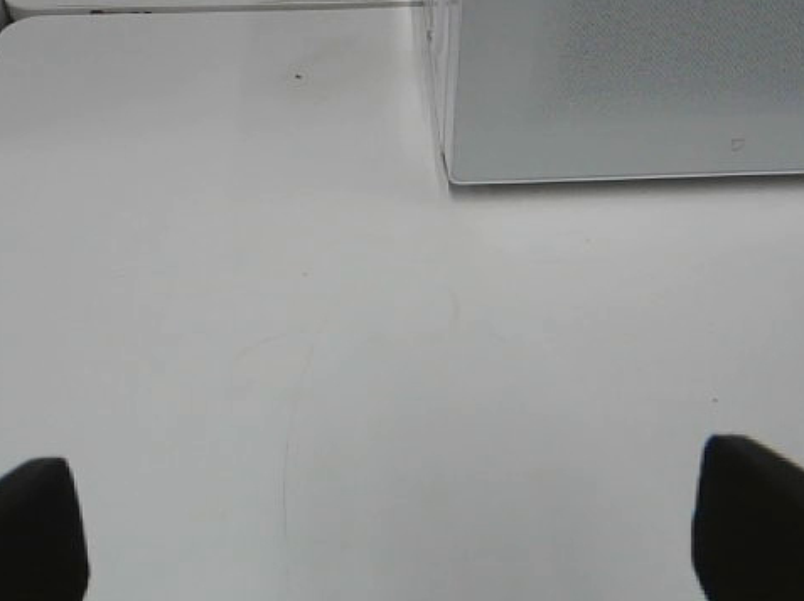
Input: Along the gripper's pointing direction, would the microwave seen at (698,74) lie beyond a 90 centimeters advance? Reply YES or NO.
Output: NO.
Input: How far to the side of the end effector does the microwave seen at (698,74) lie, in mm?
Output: 181 millimeters to the right.
